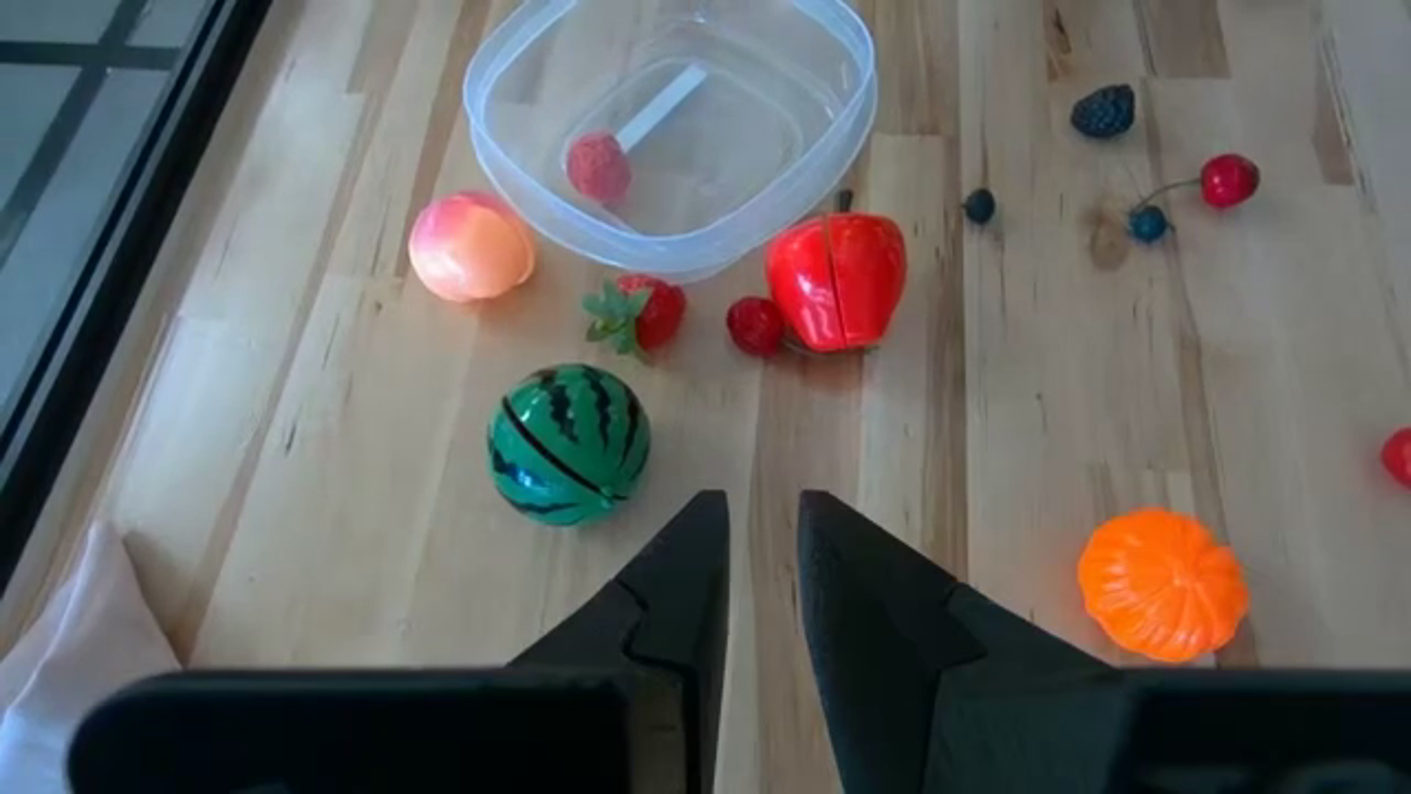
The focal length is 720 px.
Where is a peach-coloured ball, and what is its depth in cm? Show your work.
Pixel: (472, 243)
Endpoints: (417, 273), (521, 220)
Apparent size = √((521 − 417)² + (273 − 220)²) = 117 px
Physical size ≈ 5.2 cm
Depth = focal length × physical size ÷ apparent size = 720 × 5.2 ÷ 117 = 32.0 cm
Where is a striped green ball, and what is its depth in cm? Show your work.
Pixel: (569, 428)
Endpoints: (488, 444), (649, 444)
Apparent size = 649 − 488 = 161 px
Physical size ≈ 5.8 cm
Depth = focal length × physical size ÷ apparent size = 720 × 5.8 ÷ 161 = 25.9 cm
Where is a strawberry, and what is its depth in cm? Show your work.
Pixel: (640, 307)
Endpoints: (594, 316), (682, 316)
Apparent size = 682 − 594 = 88 px
Physical size ≈ 3.8 cm
Depth = focal length × physical size ÷ apparent size = 720 × 3.8 ÷ 88 = 31.1 cm
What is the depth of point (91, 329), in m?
0.340
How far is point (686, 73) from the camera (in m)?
0.382
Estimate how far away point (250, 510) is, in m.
0.311
